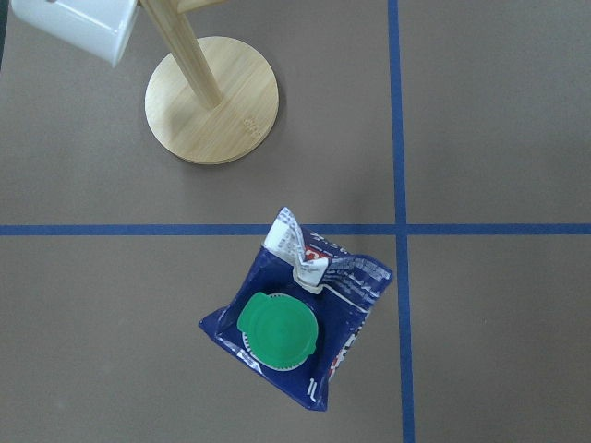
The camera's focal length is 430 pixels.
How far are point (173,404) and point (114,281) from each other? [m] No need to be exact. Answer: Best guess: 0.12 m.
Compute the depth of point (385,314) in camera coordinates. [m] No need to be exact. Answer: I'd say 0.37 m.
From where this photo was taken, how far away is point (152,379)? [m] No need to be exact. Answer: The depth is 0.37 m.
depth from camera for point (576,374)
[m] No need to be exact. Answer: It's roughly 0.36 m from the lens.
